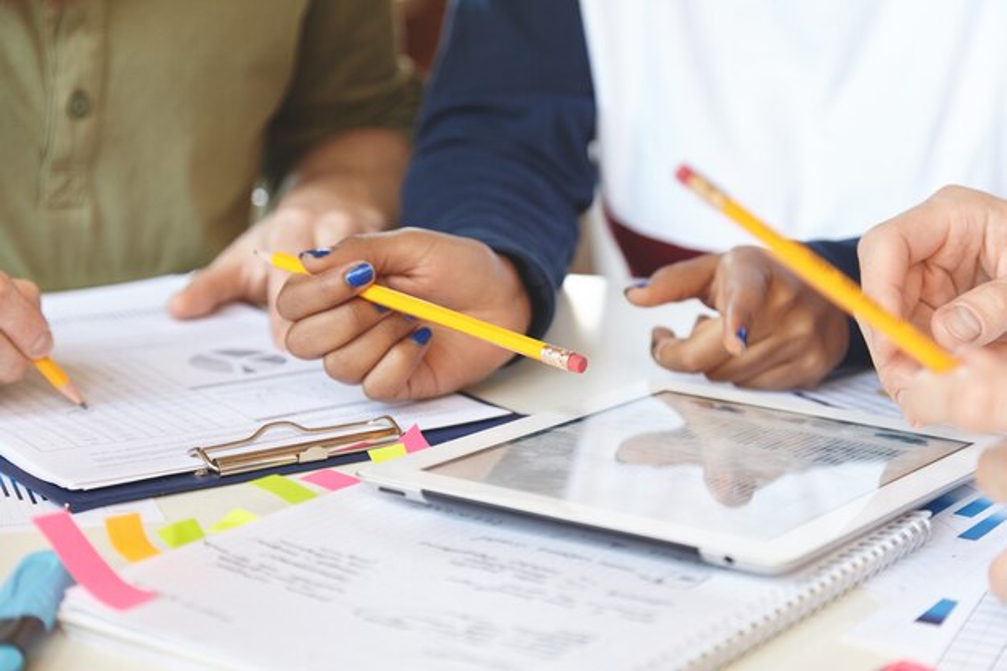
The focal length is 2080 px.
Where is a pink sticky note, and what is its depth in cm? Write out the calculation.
Position in the image: (89, 563)
Endpoints: (39, 515), (132, 607)
Size in pixels = sqrt((132 - 39)^2 + (607 - 515)^2) = 131 px
Actual size: about 4.9 cm
Distance = focal length * actual size / size in pixels = 2080 * 4.9 / 131 = 77.8 cm
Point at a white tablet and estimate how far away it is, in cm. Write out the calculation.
Position in the image: (697, 472)
Endpoints: (364, 467), (972, 472)
Size in pixels = sqrt((972 - 364)^2 + (472 - 467)^2) = 608 px
Actual size: about 25.1 cm
Distance = focal length * actual size / size in pixels = 2080 * 25.1 / 608 = 85.9 cm
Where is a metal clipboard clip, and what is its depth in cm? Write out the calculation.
Position in the image: (295, 446)
Endpoints: (190, 456), (401, 430)
Size in pixels = sqrt((401 - 190)^2 + (456 - 430)^2) = 213 px
Actual size: about 9.5 cm
Distance = focal length * actual size / size in pixels = 2080 * 9.5 / 213 = 92.8 cm
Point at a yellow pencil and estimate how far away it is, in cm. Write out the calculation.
Position in the image: (452, 319)
Endpoints: (259, 255), (584, 367)
Size in pixels = sqrt((584 - 259)^2 + (367 - 255)^2) = 344 px
Actual size: about 16.0 cm
Distance = focal length * actual size / size in pixels = 2080 * 16.0 / 344 = 96.7 cm
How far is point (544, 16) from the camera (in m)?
1.373
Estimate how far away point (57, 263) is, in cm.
143.9
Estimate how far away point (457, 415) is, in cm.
99.8
